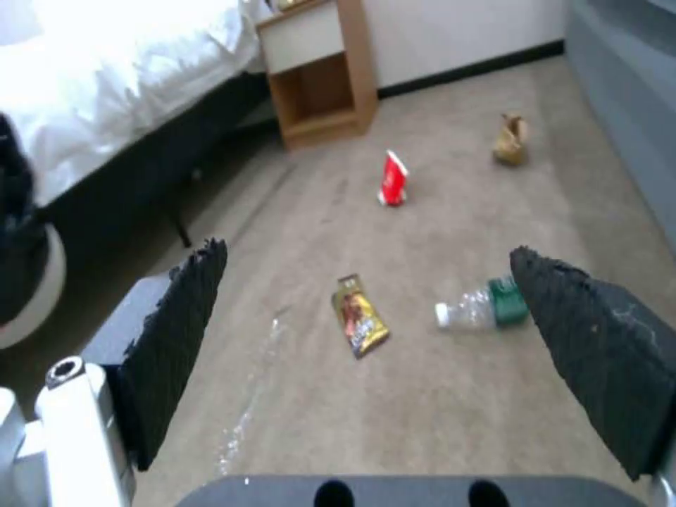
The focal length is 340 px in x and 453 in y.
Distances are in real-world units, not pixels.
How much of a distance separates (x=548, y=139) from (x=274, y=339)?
2.943 ft

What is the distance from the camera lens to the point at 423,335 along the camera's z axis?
2.093ft

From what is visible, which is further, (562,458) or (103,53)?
(103,53)

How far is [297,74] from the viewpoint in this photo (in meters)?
1.77

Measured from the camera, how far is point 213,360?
765 mm

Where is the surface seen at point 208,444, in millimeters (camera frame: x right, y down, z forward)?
(-232, 256, 610)

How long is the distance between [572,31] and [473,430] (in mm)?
1314

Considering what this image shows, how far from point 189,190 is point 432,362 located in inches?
58.43

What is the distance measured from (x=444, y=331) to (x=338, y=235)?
428 millimetres

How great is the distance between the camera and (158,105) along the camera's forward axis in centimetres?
106.9

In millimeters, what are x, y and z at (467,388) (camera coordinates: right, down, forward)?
(204, 158, 537)

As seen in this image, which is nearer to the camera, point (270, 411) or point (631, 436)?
point (631, 436)

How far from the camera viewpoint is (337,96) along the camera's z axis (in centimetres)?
180.0

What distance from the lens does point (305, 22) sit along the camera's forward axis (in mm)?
1386

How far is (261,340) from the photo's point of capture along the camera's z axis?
0.77 meters

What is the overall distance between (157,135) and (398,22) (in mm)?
1157

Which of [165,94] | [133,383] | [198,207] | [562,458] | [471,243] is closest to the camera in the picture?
[133,383]

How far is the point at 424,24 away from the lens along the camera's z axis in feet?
5.25

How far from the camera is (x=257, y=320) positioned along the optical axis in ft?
2.70

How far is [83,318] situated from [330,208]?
0.81 metres

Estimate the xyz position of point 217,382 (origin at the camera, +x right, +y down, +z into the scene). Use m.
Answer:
(-0.250, 0.200, 0.710)

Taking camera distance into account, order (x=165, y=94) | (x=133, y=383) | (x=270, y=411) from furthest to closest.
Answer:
(x=165, y=94), (x=270, y=411), (x=133, y=383)

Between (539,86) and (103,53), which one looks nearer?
(103,53)
